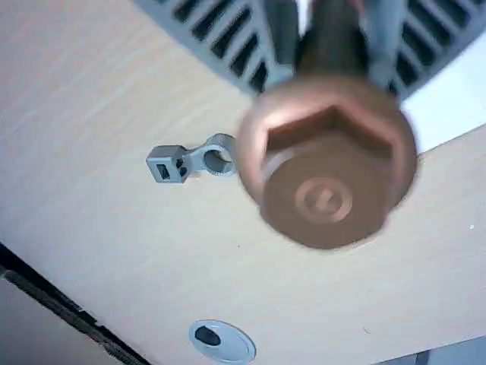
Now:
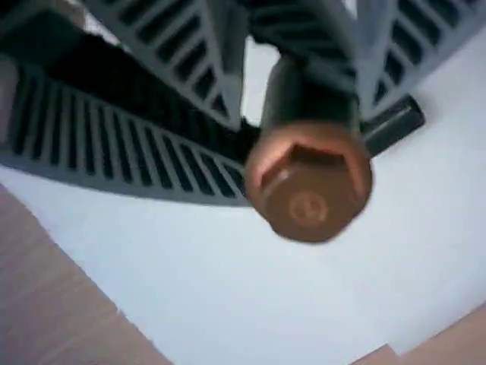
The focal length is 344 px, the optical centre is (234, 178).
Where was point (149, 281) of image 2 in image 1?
out of view
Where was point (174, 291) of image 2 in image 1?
out of view
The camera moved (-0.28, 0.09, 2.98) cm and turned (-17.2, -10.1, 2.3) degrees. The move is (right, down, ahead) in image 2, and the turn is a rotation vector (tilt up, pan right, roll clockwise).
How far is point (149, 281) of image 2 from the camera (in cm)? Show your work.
Match in image 1: out of view, so can't triangulate
Estimated depth ≈ 29.5 cm
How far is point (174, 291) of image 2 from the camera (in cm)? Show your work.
Match in image 1: out of view, so can't triangulate
Estimated depth ≈ 29.6 cm
